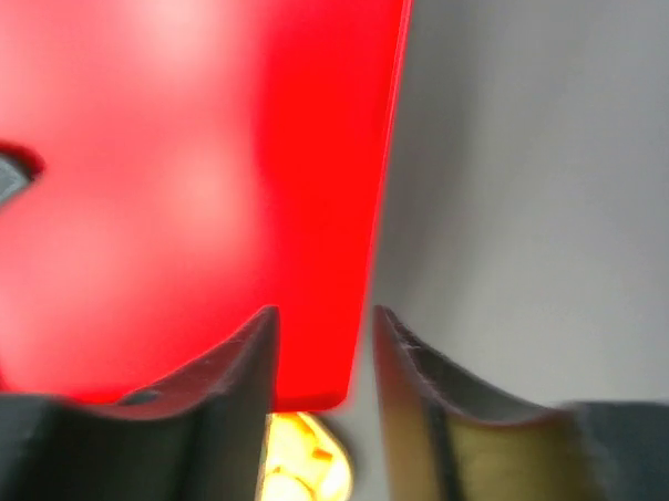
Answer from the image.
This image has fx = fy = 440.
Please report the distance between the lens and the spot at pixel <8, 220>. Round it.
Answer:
18 cm
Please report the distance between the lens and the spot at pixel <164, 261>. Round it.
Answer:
20 cm
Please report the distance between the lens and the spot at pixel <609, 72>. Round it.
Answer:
23 cm
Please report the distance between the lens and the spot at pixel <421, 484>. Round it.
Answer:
7 cm
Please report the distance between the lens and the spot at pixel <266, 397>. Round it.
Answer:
11 cm
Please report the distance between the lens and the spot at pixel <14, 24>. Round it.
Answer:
15 cm
